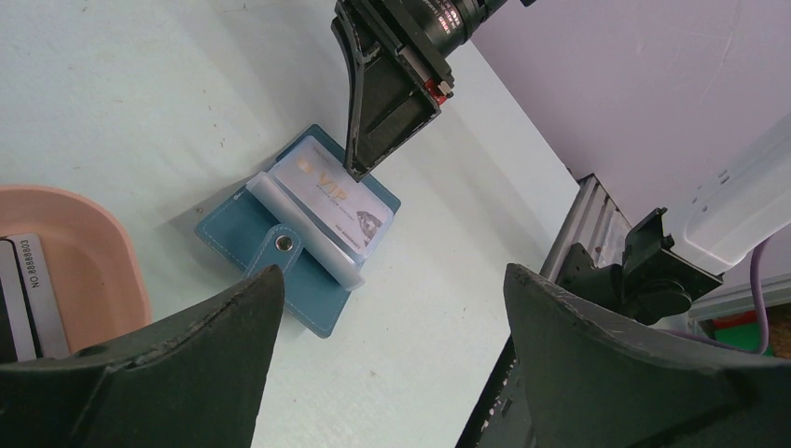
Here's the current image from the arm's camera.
Measure the sideways offset of the salmon-pink oval plastic tray at pixel 89,252 from the jaws. [cm] Round it.
Left: 16 cm.
Robot self-check: advance 7 cm in gripper direction; still short of the salmon-pink oval plastic tray at pixel 89,252? (yes/no)
No.
